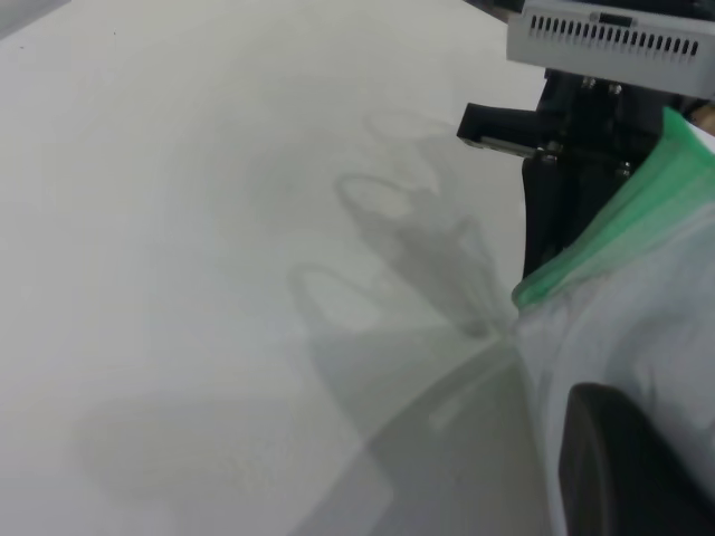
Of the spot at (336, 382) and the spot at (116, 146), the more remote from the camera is the spot at (116, 146).
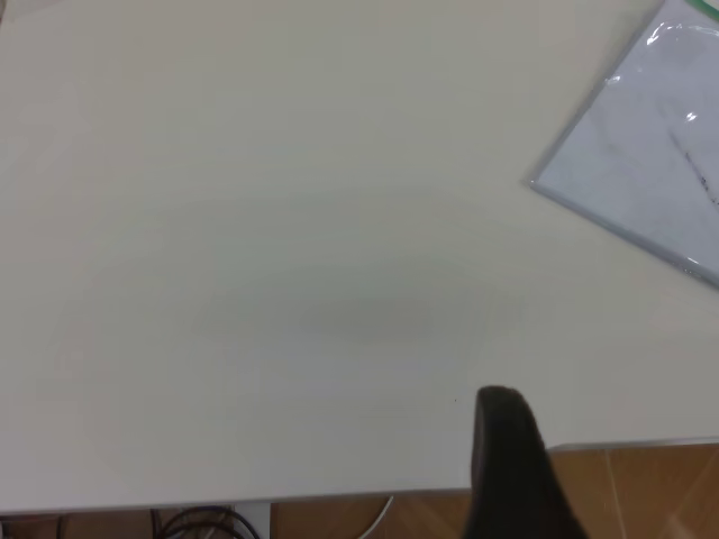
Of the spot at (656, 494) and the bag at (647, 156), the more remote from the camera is the spot at (656, 494).
